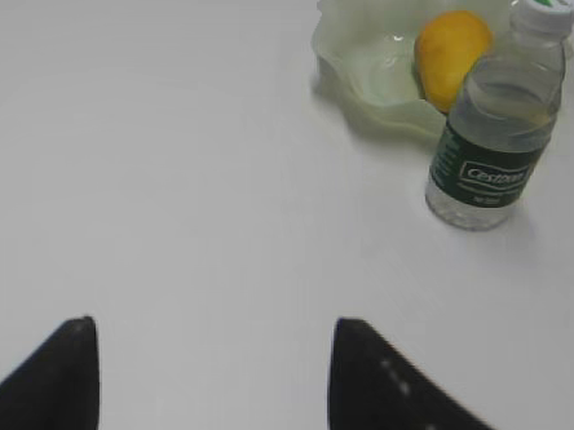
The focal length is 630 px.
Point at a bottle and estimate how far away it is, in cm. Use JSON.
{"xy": [503, 112], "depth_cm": 39.3}
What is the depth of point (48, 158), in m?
0.513
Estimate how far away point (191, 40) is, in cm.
63.1
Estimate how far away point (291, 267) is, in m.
0.435
